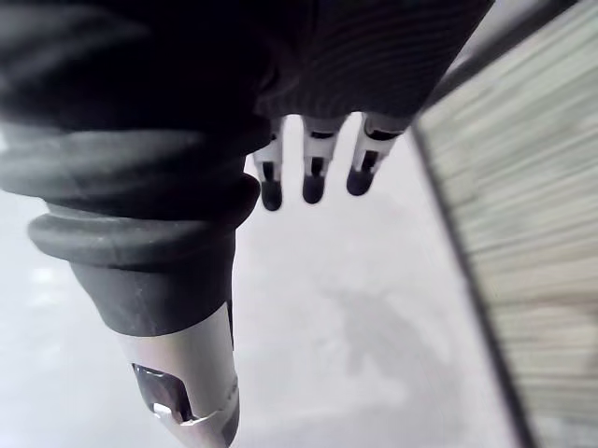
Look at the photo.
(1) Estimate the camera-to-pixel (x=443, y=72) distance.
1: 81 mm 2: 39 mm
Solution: 1: 81 mm
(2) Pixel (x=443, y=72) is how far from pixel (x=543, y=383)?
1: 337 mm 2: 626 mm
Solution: 2: 626 mm
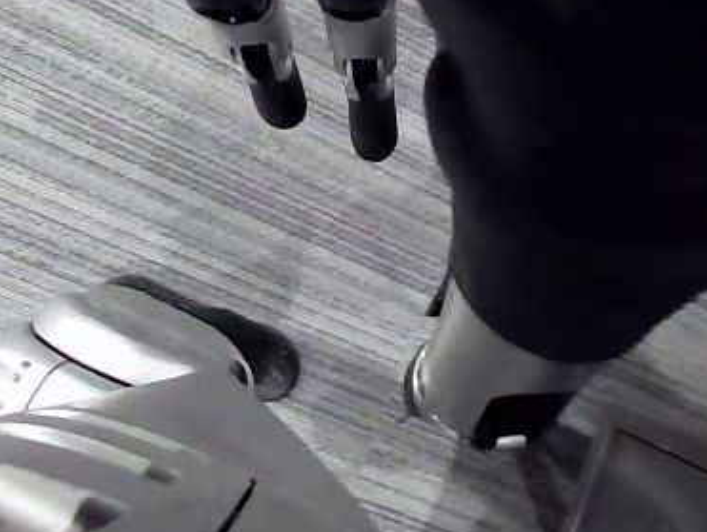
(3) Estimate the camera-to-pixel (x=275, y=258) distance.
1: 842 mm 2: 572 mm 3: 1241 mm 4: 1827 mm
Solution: 2: 572 mm
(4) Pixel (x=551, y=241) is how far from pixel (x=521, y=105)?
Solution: 20 mm
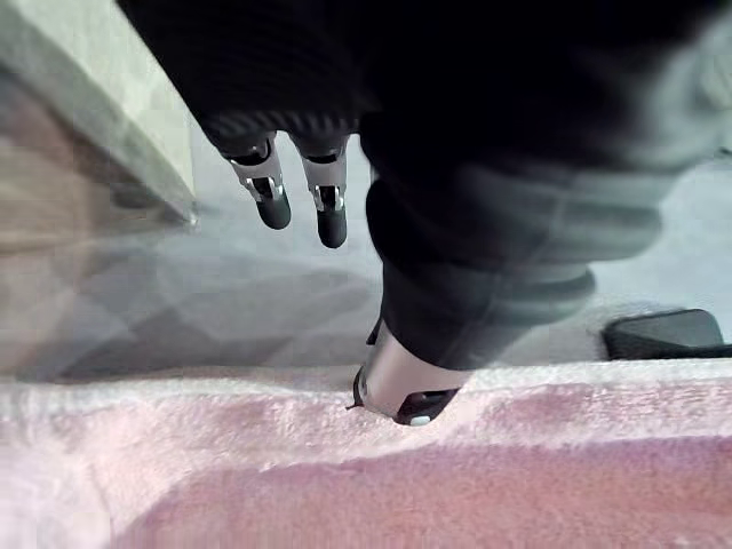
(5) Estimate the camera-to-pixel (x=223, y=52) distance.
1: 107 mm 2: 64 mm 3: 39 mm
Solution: 2: 64 mm
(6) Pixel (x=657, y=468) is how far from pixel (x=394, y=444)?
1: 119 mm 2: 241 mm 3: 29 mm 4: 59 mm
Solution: 1: 119 mm
